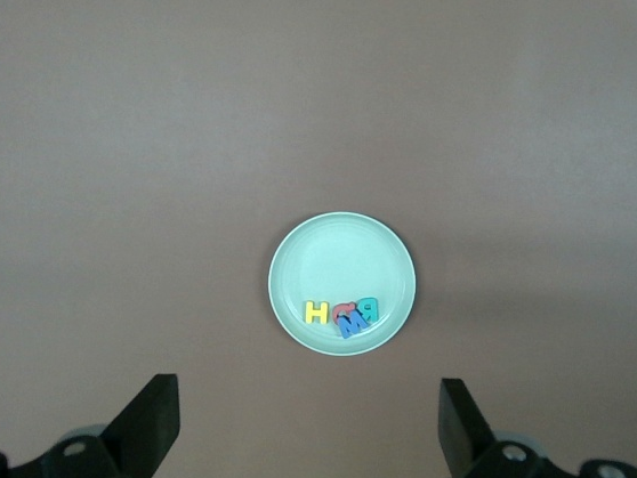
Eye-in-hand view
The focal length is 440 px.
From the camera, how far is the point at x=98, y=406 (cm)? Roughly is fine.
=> 67 cm
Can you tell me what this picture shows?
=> A round plate holding a few colourful toy letters sits on a plain greyish-brown surface, with two dark gripper fingers showing at the bottom corners.
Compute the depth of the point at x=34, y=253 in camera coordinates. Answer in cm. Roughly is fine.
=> 64 cm
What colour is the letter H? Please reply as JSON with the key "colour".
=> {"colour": "yellow"}
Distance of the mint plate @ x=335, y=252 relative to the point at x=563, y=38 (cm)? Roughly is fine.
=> 42 cm
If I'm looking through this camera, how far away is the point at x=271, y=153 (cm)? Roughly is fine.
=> 61 cm
